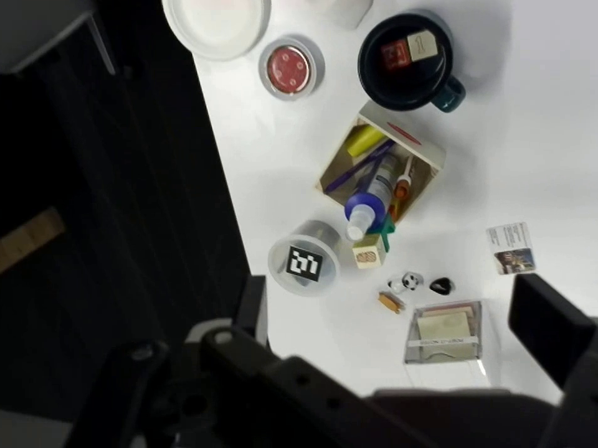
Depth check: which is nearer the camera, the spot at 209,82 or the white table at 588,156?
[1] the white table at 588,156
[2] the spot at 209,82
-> 1
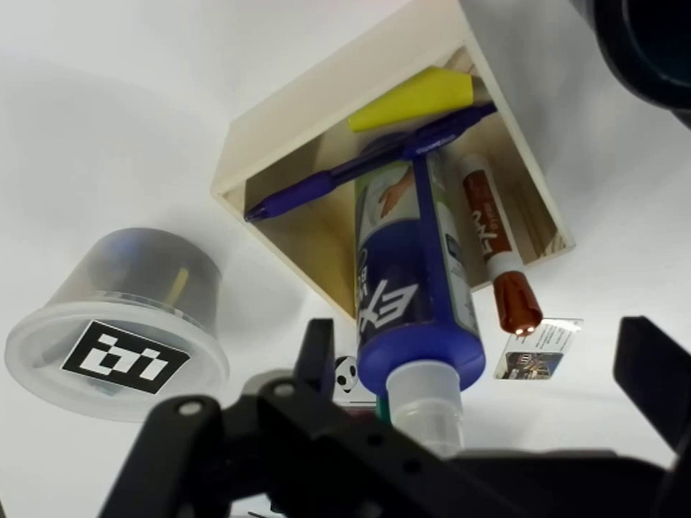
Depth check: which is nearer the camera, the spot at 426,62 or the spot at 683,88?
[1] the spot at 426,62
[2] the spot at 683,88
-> 2
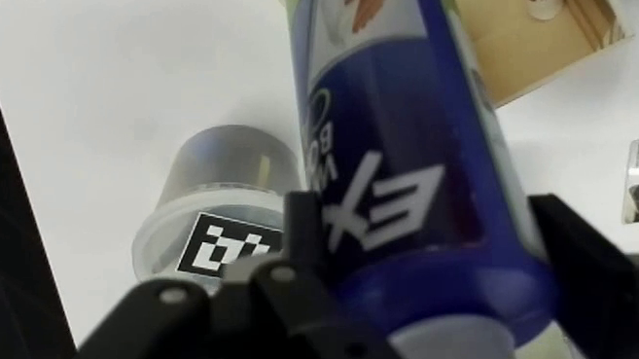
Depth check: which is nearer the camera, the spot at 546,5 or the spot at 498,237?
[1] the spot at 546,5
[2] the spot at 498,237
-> 2
